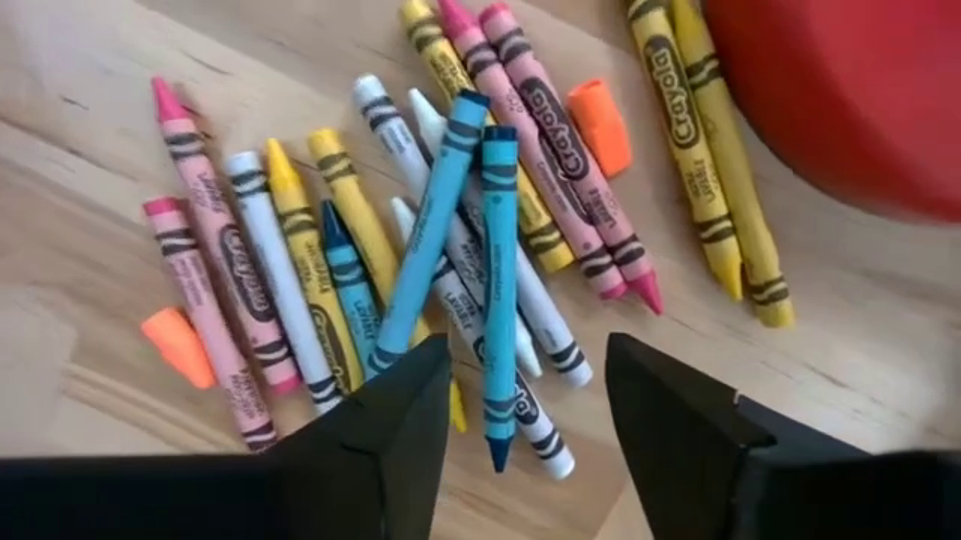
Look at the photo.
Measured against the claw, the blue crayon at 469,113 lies left.
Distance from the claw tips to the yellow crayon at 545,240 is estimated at 3 cm.
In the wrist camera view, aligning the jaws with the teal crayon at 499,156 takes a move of 1 cm to the left and 4 cm up.
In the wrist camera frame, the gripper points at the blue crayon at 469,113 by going up.
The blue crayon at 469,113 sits 12 cm from the camera.
